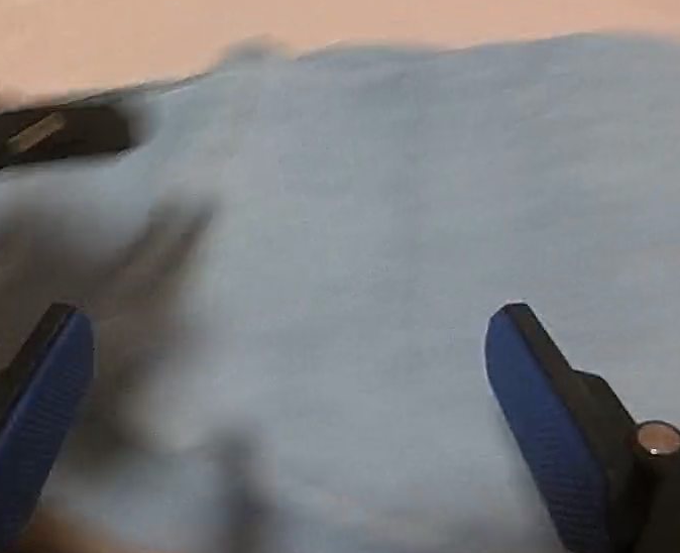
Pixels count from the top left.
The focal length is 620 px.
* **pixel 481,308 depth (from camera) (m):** 0.182
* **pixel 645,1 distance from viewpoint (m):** 0.236
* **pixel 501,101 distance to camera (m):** 0.222
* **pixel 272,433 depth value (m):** 0.181
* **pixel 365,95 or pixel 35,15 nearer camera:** pixel 365,95
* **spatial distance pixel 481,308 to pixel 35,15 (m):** 0.429
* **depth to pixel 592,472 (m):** 0.078
